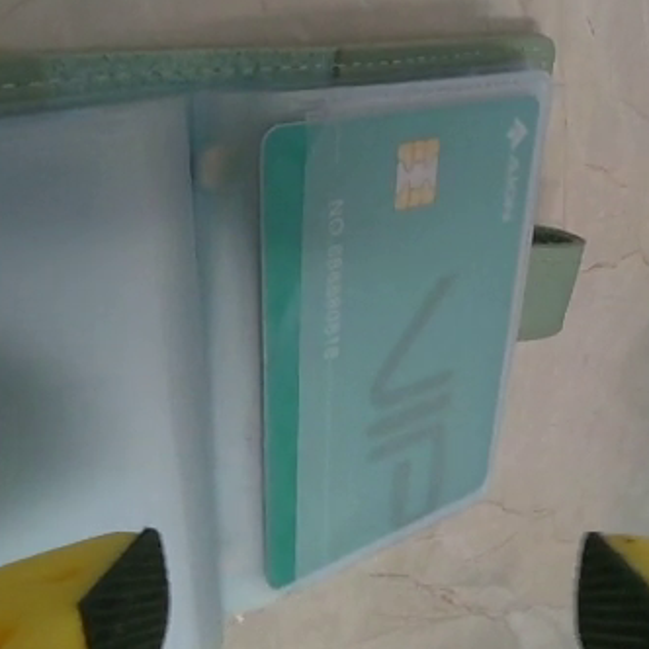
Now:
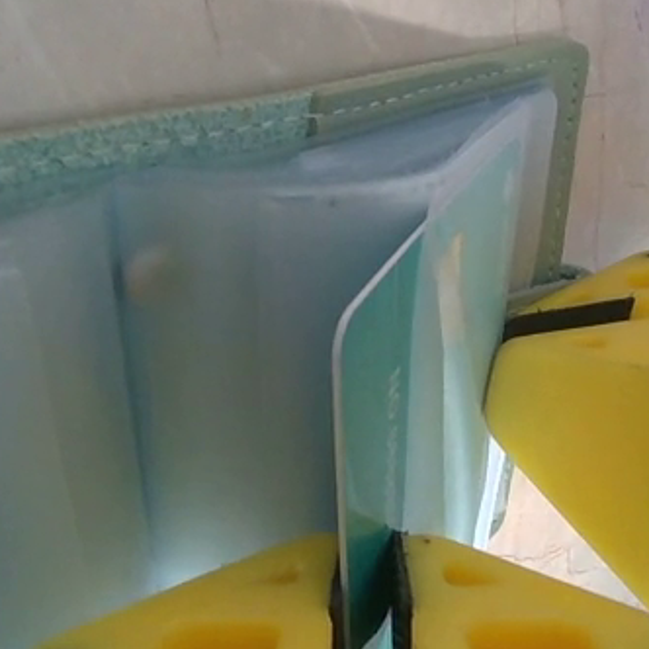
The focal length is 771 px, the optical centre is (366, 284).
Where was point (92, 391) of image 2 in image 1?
[171, 246]
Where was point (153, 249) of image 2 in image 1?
[218, 146]
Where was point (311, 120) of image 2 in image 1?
[336, 68]
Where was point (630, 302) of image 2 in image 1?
moved
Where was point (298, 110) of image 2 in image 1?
[326, 60]
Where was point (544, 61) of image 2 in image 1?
[511, 51]
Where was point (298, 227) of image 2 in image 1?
[319, 135]
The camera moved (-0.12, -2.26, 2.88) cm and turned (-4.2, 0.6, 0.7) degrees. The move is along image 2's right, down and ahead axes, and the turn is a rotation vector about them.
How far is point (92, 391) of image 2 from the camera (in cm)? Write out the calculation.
Same point in image 1: (171, 246)
Lens distortion: small
Corrected for the turn = (171, 246) rotated by (4.2, -0.6, -0.7) degrees = (160, 191)
Disparity in y = 191 − 391 = -200 px
Pixels from centre = 191 − 284 = -93 px
Depth = (focal length × move down − pixels from centre × move ahead) / disparity = (771 × (-2.26) − (-93) × 2.88) / (-200) = (-1742.46 − (-267.84)) / (-200) = -1474.62 / (-200) = 7.4 cm
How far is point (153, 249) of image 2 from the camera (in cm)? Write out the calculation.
Same point in image 1: (218, 146)
Lens distortion: small
Corrected for the turn = (218, 146) rotated by (4.2, -0.6, -0.7) degrees = (205, 88)
Disparity in y = 88 − 249 = -161 px
Pixels from centre = 88 − 284 = -196 px
Depth = (focal length × move down − pixels from centre × move ahead) / disparity = (771 × (-2.26) − (-196) × 2.88) / (-161) = (-1742.46 − (-564.48)) / (-161) = -1177.98 / (-161) = 7.3 cm
